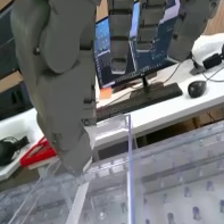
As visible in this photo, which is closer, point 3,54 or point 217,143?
point 217,143

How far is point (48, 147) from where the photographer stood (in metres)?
0.668

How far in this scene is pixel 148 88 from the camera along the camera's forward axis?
36.19 inches

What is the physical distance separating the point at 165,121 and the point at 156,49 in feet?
1.407

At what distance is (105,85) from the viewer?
3.133 ft

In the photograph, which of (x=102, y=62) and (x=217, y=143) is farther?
(x=102, y=62)

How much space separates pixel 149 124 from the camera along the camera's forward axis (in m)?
0.559

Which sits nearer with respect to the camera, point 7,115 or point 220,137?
point 220,137

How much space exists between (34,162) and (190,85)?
2.140ft

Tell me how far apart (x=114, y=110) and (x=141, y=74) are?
251 millimetres

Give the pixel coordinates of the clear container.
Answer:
(131, 168)

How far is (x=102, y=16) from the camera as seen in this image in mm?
2454

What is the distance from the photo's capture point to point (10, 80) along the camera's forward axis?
2194 mm

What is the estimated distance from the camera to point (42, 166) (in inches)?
24.50

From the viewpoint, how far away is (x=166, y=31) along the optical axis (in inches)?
33.04

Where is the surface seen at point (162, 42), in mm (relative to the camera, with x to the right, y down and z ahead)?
(276, -289, 851)

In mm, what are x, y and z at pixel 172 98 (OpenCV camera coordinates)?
(263, -45, 680)

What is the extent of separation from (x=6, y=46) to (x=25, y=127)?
21.21 inches
